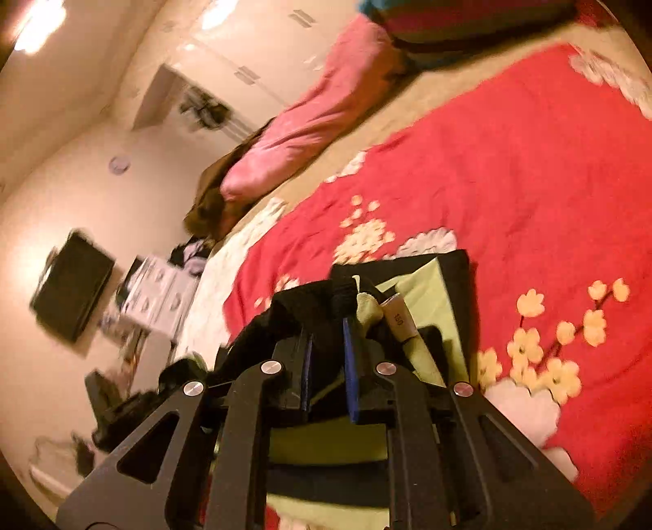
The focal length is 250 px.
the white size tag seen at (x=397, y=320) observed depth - 12.3 cm.
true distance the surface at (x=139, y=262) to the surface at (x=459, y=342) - 211.5 cm.
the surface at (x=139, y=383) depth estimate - 108.9 cm.
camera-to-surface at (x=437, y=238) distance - 23.4 cm.
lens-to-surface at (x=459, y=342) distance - 15.0 cm.
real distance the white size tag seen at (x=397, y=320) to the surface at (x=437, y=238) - 14.4 cm.
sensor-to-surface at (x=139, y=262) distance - 157.8 cm.
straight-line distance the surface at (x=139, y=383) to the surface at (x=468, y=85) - 194.4 cm.
